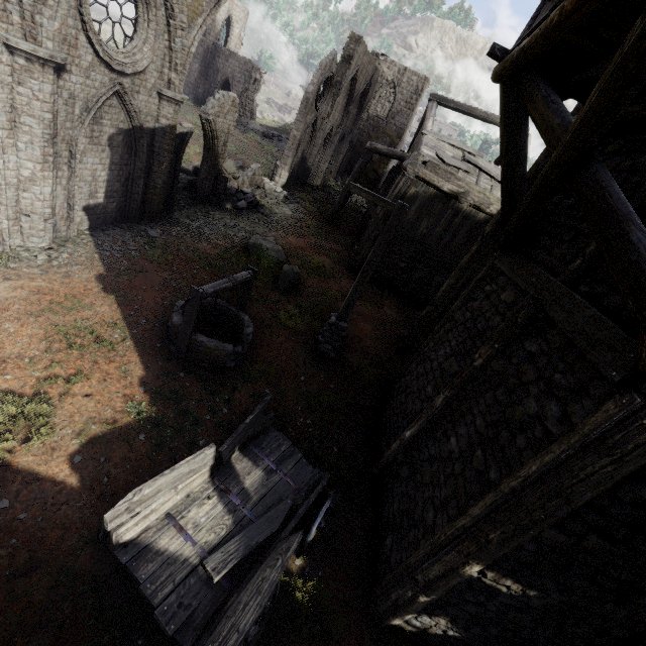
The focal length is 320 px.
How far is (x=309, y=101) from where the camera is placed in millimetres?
19031

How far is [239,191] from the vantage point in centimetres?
1647

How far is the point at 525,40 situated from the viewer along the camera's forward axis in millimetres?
4543

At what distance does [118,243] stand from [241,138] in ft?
83.3

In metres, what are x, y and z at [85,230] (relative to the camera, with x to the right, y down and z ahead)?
(-7.28, -2.83, 9.89)

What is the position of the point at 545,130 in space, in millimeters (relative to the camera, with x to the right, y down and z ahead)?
(3268, -2823, 4742)

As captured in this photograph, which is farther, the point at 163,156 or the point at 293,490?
the point at 163,156

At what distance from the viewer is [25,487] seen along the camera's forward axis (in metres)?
4.69

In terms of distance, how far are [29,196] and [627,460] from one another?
11.9 meters

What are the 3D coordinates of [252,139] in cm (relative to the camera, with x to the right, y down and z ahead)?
(-705, -1842, 3247)

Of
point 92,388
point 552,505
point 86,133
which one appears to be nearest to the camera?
point 552,505

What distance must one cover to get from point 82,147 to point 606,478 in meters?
12.4

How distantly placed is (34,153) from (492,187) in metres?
15.2

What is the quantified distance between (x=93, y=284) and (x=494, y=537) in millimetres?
9737

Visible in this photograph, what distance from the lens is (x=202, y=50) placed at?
34.4 meters

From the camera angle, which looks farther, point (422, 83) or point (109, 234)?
point (422, 83)

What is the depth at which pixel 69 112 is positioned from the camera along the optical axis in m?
7.81

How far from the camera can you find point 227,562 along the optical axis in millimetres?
4098

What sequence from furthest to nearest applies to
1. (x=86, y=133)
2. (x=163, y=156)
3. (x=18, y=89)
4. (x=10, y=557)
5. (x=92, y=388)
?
(x=163, y=156), (x=86, y=133), (x=18, y=89), (x=92, y=388), (x=10, y=557)

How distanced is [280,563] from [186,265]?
902 cm

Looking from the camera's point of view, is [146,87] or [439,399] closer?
[439,399]

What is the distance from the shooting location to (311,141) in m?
22.3

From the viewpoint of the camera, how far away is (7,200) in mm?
7574
